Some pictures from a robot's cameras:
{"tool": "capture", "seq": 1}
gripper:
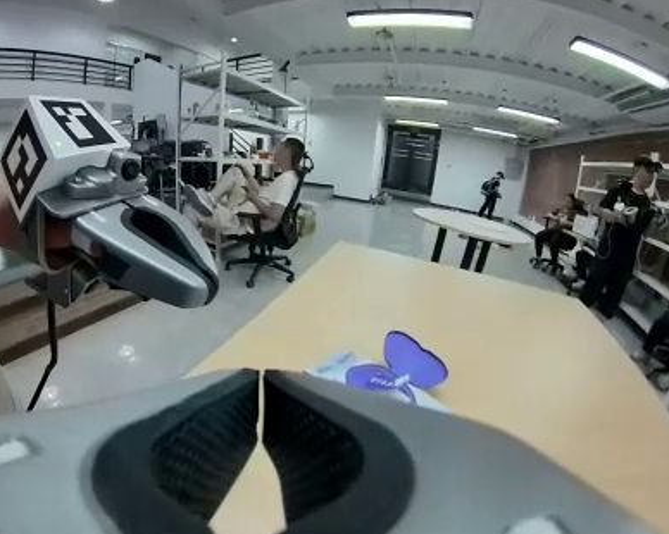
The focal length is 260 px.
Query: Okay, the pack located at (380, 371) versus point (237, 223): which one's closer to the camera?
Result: the pack located at (380, 371)
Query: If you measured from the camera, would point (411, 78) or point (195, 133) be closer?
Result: point (411, 78)
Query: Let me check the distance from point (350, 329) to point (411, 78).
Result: 5.79 meters
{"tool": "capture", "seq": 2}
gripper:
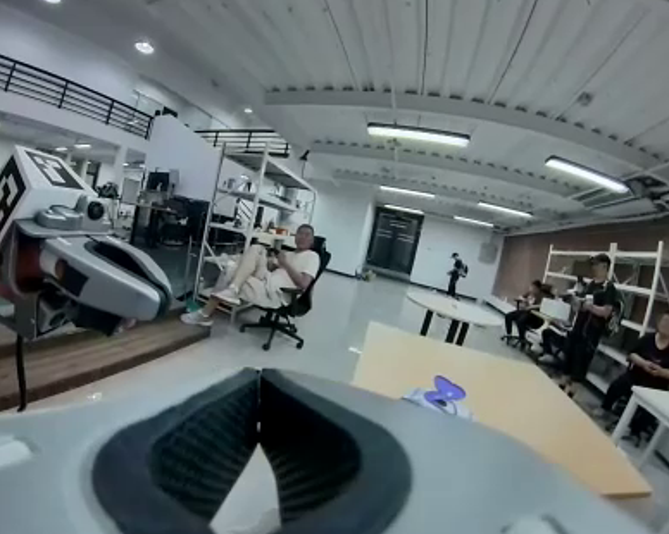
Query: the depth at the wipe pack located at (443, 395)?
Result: 0.79 meters
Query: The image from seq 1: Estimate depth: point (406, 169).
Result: 6.57 meters
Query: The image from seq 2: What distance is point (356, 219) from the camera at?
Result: 6.27 meters
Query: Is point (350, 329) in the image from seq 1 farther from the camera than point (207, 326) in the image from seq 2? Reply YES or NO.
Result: NO
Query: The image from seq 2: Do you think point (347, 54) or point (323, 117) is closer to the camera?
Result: point (347, 54)
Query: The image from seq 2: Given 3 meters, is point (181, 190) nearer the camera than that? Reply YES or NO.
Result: NO
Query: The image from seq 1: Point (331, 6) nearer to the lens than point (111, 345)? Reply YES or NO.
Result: NO
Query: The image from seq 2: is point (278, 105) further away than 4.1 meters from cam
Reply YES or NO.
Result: NO
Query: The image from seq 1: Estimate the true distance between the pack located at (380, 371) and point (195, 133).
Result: 6.98 meters
